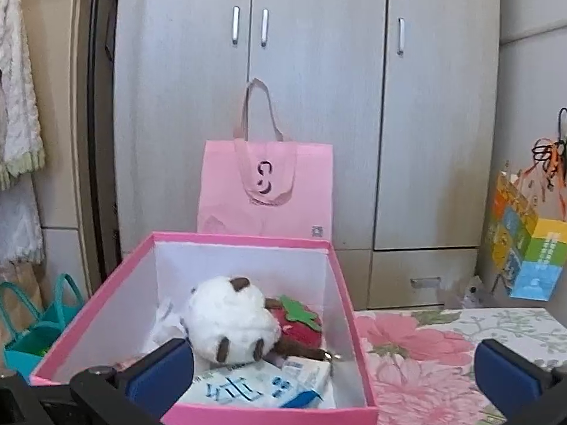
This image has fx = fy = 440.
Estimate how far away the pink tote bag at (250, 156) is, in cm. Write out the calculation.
Real size ~ 30.7 cm
Endpoints: (204, 154), (332, 161)
Size in pixels = sqrt((332 - 204)**2 + (161 - 154)**2) = 128 px
Distance from the camera = focal length * real size / size in pixels = 440 * 30.7 / 128 = 105.5 cm
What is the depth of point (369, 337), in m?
0.50
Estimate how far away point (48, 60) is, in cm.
99.0
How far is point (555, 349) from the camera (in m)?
0.48
